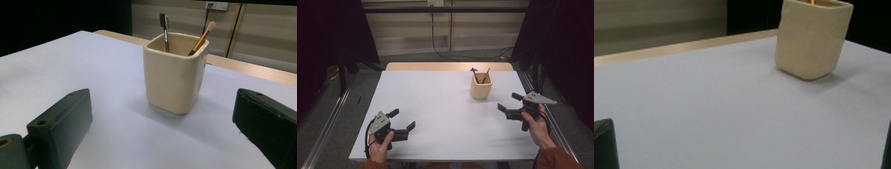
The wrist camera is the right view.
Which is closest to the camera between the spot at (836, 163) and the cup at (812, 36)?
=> the spot at (836, 163)
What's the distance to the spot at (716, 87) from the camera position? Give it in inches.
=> 15.2 in
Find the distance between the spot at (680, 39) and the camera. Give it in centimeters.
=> 179.7 cm
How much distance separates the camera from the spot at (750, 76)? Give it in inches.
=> 17.1 in
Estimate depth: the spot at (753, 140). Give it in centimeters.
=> 28.5 cm
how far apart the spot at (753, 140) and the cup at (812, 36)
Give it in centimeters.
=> 19.3 cm
